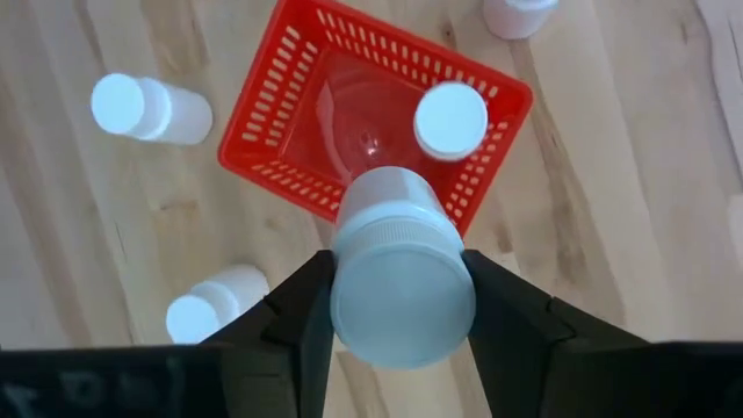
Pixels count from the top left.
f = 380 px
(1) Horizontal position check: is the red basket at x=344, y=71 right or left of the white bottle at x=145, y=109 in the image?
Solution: Right.
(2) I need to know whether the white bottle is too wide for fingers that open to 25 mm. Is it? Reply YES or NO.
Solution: YES.
